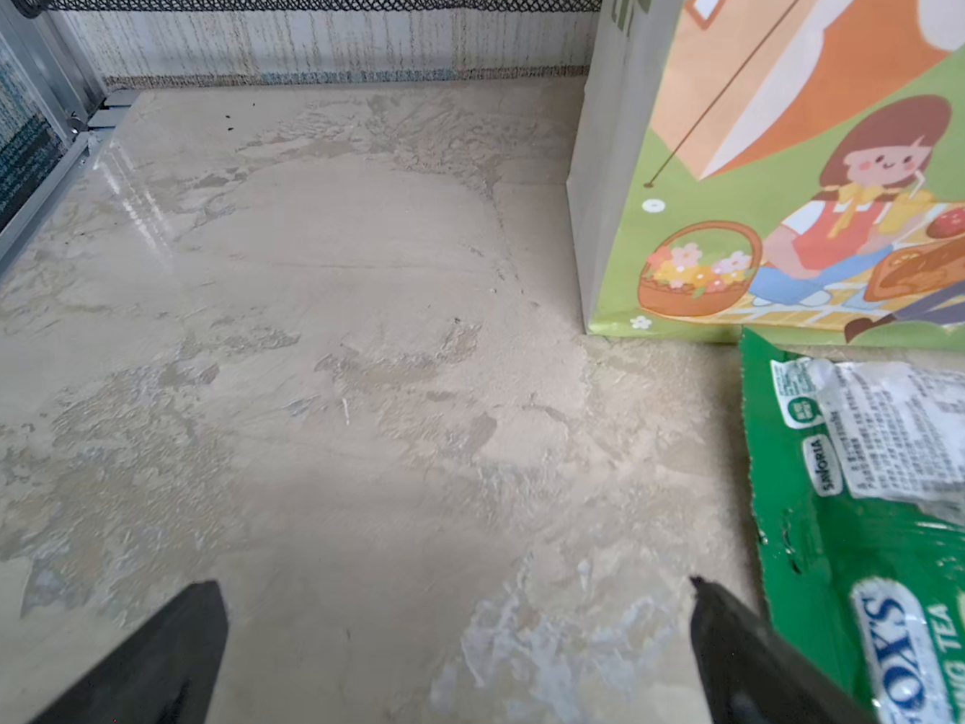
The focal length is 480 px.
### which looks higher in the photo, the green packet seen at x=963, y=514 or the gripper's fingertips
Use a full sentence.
In the photo, the green packet seen at x=963, y=514 appears higher than the gripper's fingertips.

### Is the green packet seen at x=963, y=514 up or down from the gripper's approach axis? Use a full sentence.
In the end effector's frame, pointing straight at the green packet seen at x=963, y=514 requires the gripper to move down.

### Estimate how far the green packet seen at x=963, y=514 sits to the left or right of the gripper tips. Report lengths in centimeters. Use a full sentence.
To be in line with the green packet seen at x=963, y=514, the fingertips should slide 15.4 centimeters to the right.

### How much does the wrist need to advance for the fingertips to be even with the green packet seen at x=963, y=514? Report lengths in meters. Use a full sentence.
The green packet seen at x=963, y=514 lies ahead of the gripper tips, along the gripper axis, by 0.043 meters.

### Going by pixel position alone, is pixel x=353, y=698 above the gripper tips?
No.

